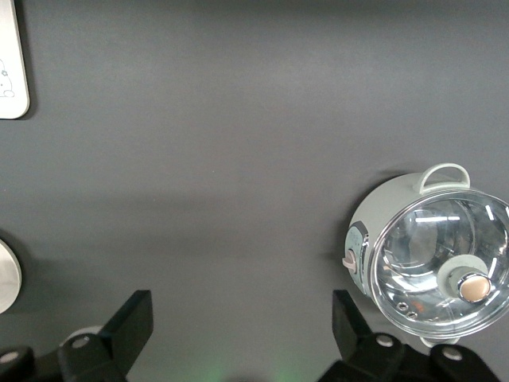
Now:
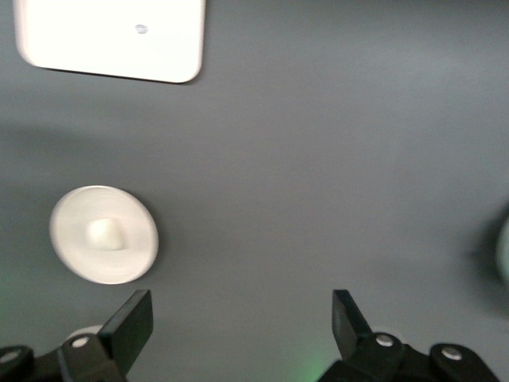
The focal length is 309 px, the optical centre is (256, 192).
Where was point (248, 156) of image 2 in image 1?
[95, 182]
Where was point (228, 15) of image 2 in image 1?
[47, 49]
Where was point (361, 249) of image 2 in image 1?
[221, 260]
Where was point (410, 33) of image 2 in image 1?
[224, 50]
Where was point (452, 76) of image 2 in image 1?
[273, 87]
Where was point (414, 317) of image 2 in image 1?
[287, 320]
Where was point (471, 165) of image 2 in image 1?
[309, 171]
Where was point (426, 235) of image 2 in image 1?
[281, 241]
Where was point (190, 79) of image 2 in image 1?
[22, 114]
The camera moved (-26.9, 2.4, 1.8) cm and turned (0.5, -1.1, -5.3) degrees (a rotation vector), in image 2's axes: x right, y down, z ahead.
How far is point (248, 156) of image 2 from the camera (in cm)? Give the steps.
In image 1: (95, 182)
Lens distortion: small
Without the rotation = (95, 182) rotated by (-0.5, 1.1, 5.3) degrees = (104, 170)
Parallax in x = 104 - 248 = -144 px
Pixels from centre = 104 - 256 = -152 px
Depth = (focal length * move right - pixels from centre * move ahead) / parallax = (309 * (-26.9) - (-152) * 1.8) / (-144) = (-8312.1 - (-273.6)) / (-144) = -8038.5 / (-144) = 55.8 cm
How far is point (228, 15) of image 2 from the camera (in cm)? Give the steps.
In image 1: (47, 49)
Lens distortion: small
Without the rotation = (47, 49) rotated by (-0.5, 1.1, 5.3) degrees = (70, 36)
Parallax in x = 70 - 228 = -158 px
Pixels from centre = 70 - 256 = -186 px
Depth = (focal length * move right - pixels from centre * move ahead) / parallax = (309 * (-26.9) - (-186) * 1.8) / (-158) = (-8312.1 - (-334.8)) / (-158) = -7977.3 / (-158) = 50.5 cm
